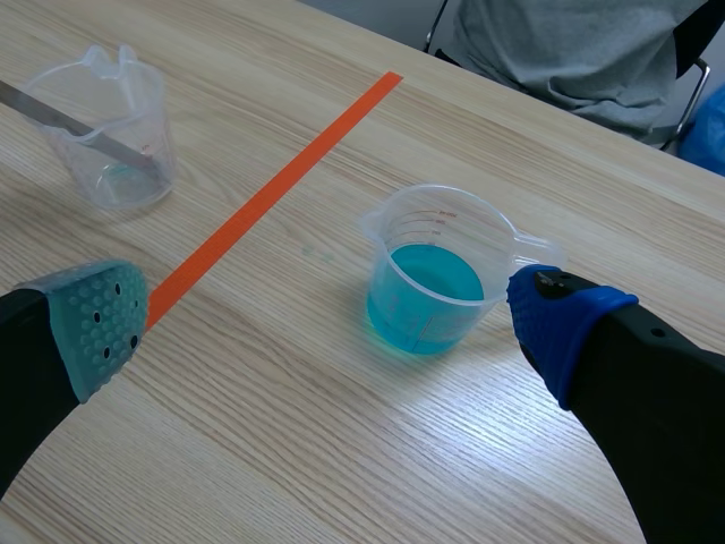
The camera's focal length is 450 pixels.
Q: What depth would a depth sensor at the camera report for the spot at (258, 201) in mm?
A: 378 mm
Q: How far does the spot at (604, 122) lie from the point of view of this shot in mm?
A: 725 mm
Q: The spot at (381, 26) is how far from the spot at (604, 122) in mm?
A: 535 mm
